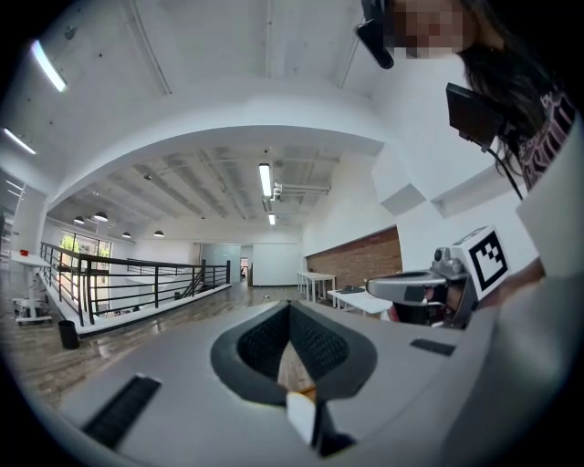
[request] Please tell me the depth of point [334, 132] as seen from the camera. In feet, please. Reply in plain English.
[reply] Close to 3.4 feet.
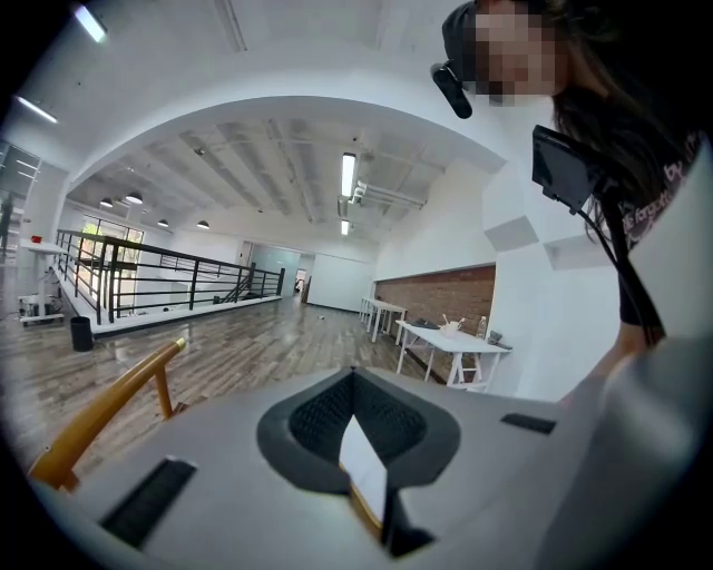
[request] Please tell me the depth of point [411, 246] as seen from the camera. In feet, please. Reply in plain English.
[reply] Close to 10.7 feet.
